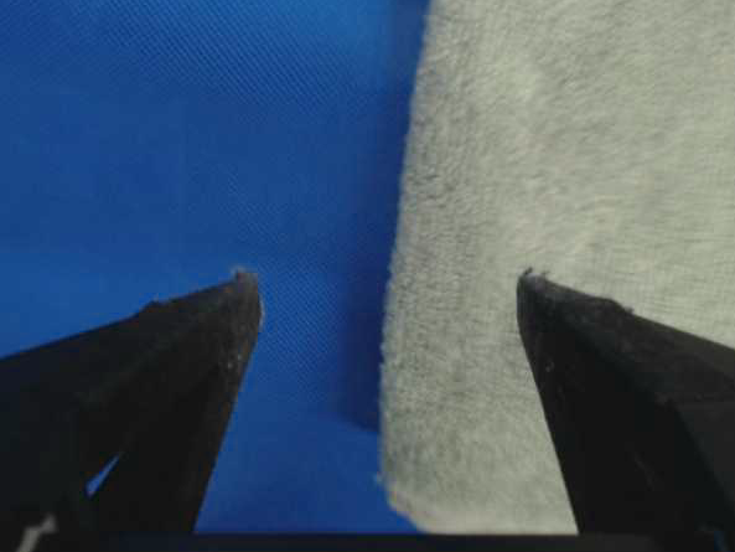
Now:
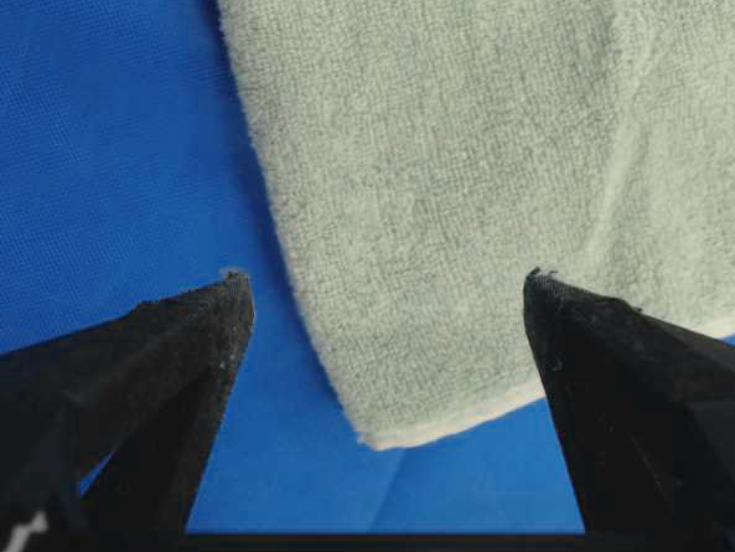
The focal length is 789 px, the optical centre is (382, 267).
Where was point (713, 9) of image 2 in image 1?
out of view
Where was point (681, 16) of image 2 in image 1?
out of view
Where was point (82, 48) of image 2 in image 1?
[241, 124]
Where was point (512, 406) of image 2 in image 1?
out of view
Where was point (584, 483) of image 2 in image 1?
on the gripper
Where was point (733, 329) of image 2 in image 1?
out of view
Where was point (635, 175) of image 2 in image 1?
out of view
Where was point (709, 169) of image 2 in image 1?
out of view
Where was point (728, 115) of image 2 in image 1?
out of view
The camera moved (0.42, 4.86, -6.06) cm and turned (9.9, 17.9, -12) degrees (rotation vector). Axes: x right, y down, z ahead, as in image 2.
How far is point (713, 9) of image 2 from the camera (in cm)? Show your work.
Same point in image 1: out of view, so can't triangulate
Depth by eye ≈ 23.6 cm
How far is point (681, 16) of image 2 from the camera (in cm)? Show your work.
Same point in image 1: out of view, so can't triangulate
Depth by eye ≈ 23.5 cm
